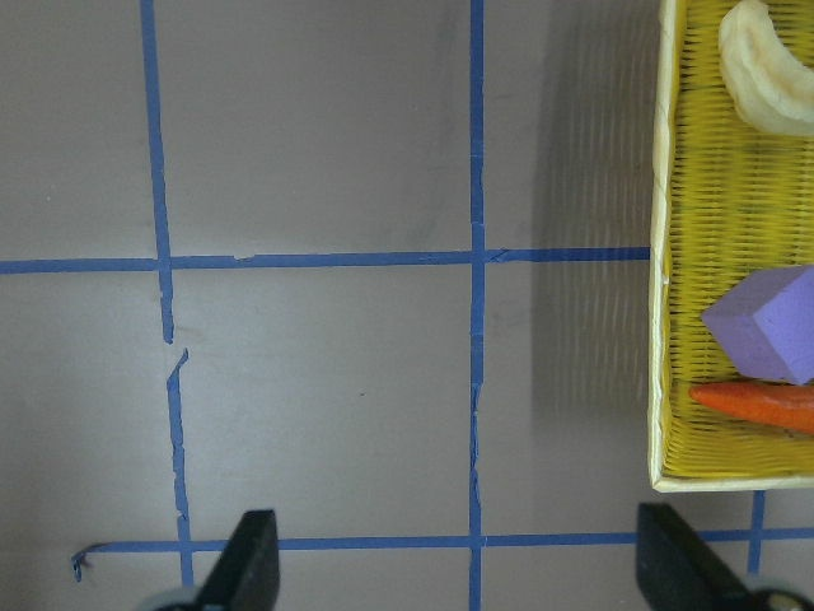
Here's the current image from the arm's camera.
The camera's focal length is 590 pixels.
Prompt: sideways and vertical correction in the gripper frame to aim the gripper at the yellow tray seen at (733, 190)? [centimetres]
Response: 23.0 centimetres right, then 11.6 centimetres up.

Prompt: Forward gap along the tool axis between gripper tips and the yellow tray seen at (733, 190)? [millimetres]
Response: 300 millimetres.

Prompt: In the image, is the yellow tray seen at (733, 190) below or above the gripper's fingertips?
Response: Above.

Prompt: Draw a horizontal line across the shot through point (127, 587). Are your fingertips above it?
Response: Yes.

